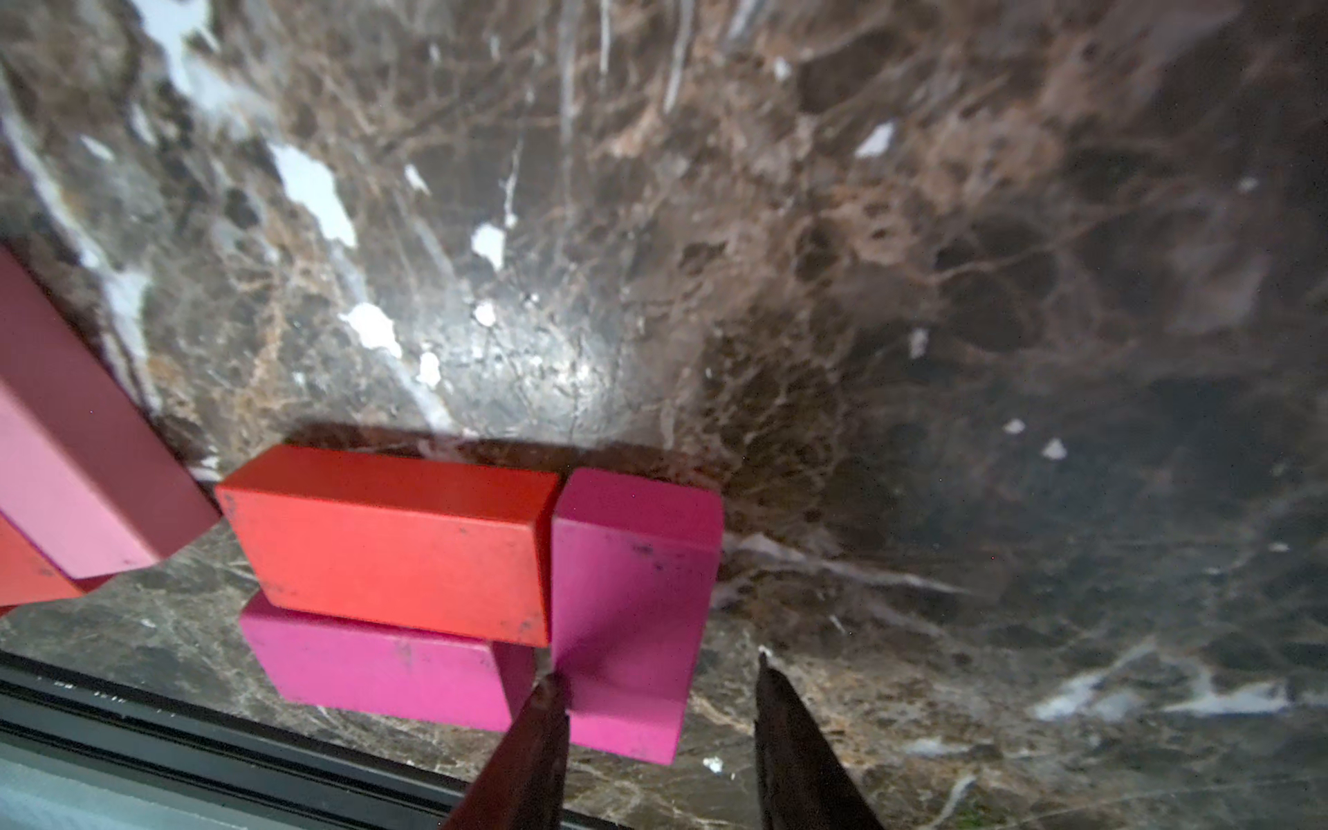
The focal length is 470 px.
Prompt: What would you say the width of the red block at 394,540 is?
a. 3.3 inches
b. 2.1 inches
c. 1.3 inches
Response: c

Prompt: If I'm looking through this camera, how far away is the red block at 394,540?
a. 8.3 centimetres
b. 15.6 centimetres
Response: a

